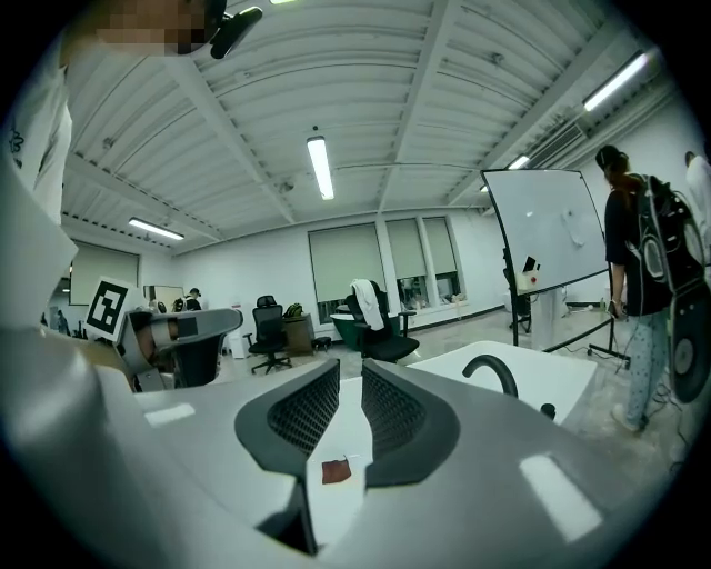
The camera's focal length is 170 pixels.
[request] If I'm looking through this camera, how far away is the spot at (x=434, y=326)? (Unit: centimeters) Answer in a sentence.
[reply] Relative to the camera, the spot at (x=434, y=326) sits at a depth of 330.9 cm.
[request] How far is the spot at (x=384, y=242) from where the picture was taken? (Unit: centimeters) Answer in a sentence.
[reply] The z-distance from the camera to the spot at (x=384, y=242) is 354.0 cm.
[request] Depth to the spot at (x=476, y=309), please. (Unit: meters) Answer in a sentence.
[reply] The spot at (x=476, y=309) is at a depth of 3.317 m.
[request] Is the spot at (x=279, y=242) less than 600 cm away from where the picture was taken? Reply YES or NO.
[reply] YES
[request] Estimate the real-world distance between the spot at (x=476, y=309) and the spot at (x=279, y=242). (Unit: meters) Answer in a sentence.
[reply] The spot at (x=279, y=242) lies at a distance from the spot at (x=476, y=309) of about 4.674 m.
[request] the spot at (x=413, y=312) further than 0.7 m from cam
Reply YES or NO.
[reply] YES
